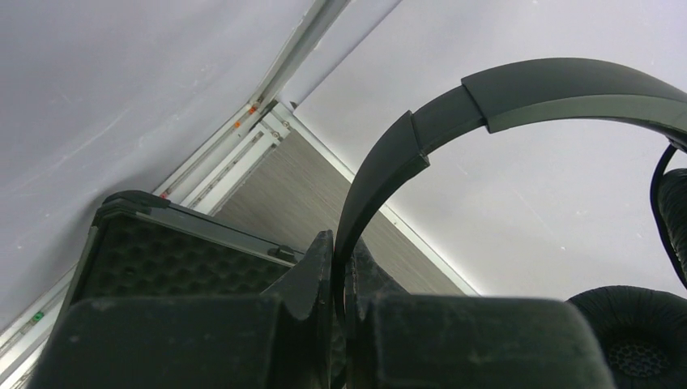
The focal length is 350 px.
The distance between the camera and the spot at pixel (659, 263) comes out to forty-seven centimetres.
The depth of the spot at pixel (573, 41) is thirty-four centimetres.
The spot at pixel (326, 104) is at a depth of fifty-seven centimetres.
Out of the spot at pixel (33, 157) and the spot at pixel (458, 209), the one further from the camera is the spot at pixel (458, 209).
